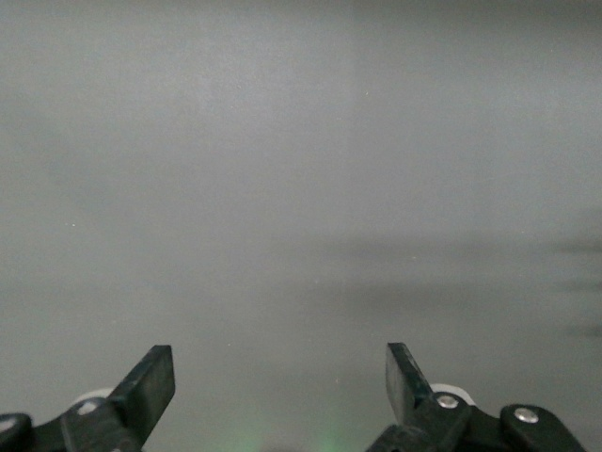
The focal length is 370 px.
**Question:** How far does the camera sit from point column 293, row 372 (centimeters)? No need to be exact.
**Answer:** About 62 cm.

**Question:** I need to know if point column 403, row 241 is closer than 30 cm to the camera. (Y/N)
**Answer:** N.

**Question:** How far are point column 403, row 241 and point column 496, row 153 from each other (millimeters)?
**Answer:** About 186 mm.

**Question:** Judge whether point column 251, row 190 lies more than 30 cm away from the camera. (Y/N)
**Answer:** Y.

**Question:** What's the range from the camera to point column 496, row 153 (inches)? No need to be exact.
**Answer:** About 21 in.

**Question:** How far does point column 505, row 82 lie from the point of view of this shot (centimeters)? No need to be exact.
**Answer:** About 51 cm.

